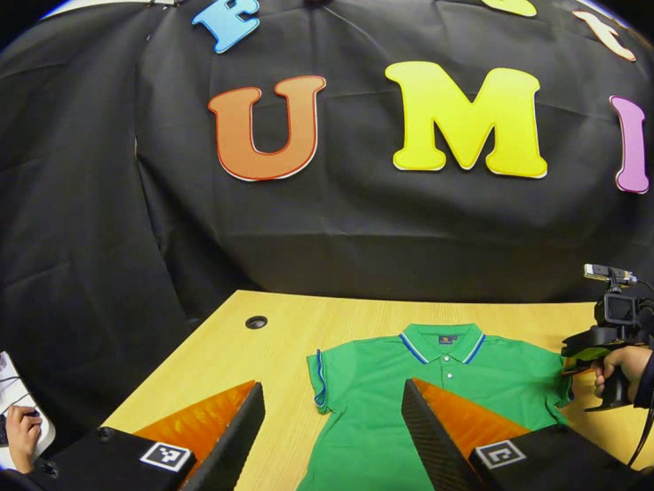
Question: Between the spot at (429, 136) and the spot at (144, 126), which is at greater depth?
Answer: The spot at (144, 126).

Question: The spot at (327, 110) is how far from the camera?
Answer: ~0.579 m.

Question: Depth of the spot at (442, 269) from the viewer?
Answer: ~0.604 m.

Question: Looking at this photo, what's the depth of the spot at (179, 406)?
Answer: ~0.355 m.

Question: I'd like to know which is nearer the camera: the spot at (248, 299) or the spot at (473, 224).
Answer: The spot at (473, 224).

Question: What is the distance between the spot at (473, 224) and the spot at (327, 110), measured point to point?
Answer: ~0.427 m.

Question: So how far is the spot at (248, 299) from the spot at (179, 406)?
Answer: ~0.384 m.

